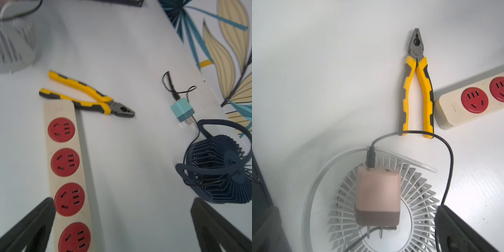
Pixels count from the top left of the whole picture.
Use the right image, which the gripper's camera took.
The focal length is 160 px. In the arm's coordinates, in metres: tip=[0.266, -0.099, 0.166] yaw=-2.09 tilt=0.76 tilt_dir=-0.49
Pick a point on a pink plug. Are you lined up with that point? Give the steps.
Pink plug: pixel (376, 191)
Where the gripper would land, going straight down: (358, 197)
Offset right in the image ≈ 0.017 m
Offset up in the image ≈ 0.004 m
Image right, in the arm's axes = (cos(yaw), sin(yaw)) = (cos(-2.09), sin(-2.09)) = (-0.496, -0.868)
Image up, in the arm's axes = (-sin(yaw), cos(yaw)) = (0.868, -0.496)
Move = offset right × image right + offset up × image up = 0.017 × (-0.496, -0.868) + 0.004 × (0.868, -0.496) = (-0.005, -0.017) m
Goal = tip + move = (0.266, -0.099) + (-0.005, -0.017) = (0.261, -0.116) m
Distance to move = √((-0.005)² + (-0.017)²) = 0.018 m
Lined up (within 0.02 m)? 0.018 < 0.02, so yes
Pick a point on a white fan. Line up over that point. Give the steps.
White fan: pixel (417, 201)
Where the gripper would land, going straight down: (358, 197)
Offset right in the image ≈ 0.064 m
Offset up in the image ≈ -0.009 m
Image right, in the arm's axes = (cos(yaw), sin(yaw)) = (cos(-2.09), sin(-2.09)) = (-0.496, -0.868)
Image up, in the arm's axes = (-sin(yaw), cos(yaw)) = (0.868, -0.496)
Move = offset right × image right + offset up × image up = 0.064 × (-0.496, -0.868) + (-0.009) × (0.868, -0.496) = (-0.040, -0.051) m
Goal = tip + move = (0.266, -0.099) + (-0.040, -0.051) = (0.226, -0.150) m
Distance to move = √((-0.040)² + (-0.051)²) = 0.065 m
Lined up already (within 0.02 m)? 0.065 ≥ 0.02, so no
